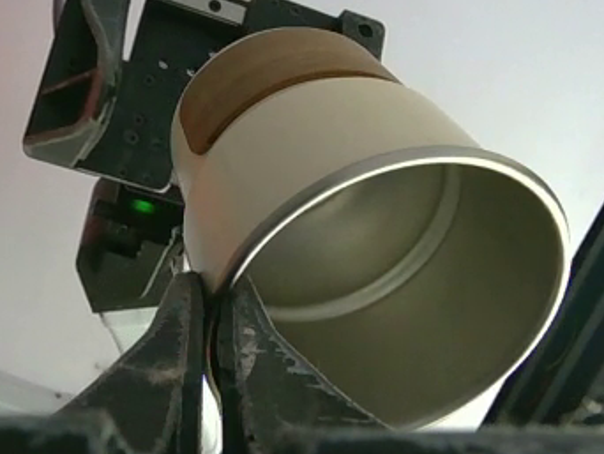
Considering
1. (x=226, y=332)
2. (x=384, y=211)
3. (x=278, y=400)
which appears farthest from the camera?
(x=384, y=211)

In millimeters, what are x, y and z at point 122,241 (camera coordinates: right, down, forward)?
(-102, 8, 384)

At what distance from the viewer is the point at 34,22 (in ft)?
2.325

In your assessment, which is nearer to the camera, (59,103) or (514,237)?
(514,237)

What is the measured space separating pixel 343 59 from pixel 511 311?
70 millimetres

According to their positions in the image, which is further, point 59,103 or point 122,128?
point 122,128

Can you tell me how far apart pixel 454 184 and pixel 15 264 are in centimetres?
75.6

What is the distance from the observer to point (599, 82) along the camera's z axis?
0.860 meters

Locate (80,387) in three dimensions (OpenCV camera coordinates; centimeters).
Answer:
(-29.6, 21.5, 90.6)

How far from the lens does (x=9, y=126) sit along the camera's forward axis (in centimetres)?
74.9

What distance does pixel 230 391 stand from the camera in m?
0.086

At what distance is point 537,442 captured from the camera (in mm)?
36

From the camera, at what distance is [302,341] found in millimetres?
182

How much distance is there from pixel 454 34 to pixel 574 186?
0.265 meters

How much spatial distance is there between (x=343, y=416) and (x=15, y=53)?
74.3 cm

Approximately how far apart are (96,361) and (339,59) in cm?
81.5

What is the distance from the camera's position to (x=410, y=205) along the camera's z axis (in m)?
0.180

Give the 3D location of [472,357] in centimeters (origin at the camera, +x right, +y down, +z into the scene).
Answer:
(4.0, 3.1, 17.3)

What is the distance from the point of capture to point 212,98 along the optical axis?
0.164 meters

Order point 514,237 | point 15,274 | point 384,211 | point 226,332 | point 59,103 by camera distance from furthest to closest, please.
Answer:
point 15,274, point 59,103, point 384,211, point 514,237, point 226,332

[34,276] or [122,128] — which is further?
[34,276]

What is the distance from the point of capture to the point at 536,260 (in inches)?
6.15

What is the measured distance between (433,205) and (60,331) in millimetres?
781
